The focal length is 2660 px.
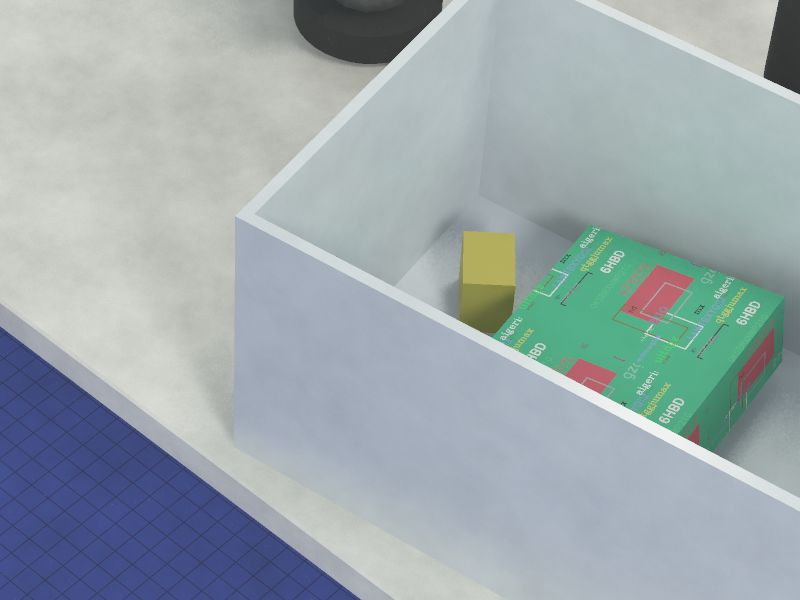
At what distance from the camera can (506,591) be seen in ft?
5.524

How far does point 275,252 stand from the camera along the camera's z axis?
5.244ft

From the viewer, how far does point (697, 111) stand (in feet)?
5.729

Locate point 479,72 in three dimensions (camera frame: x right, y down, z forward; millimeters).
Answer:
(54, -156, 1817)

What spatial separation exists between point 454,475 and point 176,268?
32.6 centimetres

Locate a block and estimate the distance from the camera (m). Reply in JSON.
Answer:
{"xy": [486, 280], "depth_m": 1.803}

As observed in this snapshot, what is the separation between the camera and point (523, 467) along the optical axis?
159.1 cm

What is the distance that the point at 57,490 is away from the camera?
8.332 ft

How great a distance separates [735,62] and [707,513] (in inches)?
24.07

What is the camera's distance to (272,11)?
2053 mm

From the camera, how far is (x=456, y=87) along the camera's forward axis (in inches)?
70.59

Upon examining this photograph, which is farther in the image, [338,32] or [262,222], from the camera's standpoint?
[338,32]

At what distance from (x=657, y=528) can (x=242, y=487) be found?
318 mm

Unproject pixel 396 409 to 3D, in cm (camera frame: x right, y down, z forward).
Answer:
(-0.2, 6.7, 162.8)

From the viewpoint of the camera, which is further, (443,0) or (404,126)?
(443,0)

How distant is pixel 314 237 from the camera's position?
169.8 centimetres

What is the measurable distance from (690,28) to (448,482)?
1.854ft

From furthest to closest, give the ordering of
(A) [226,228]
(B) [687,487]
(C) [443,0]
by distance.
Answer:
(C) [443,0]
(A) [226,228]
(B) [687,487]
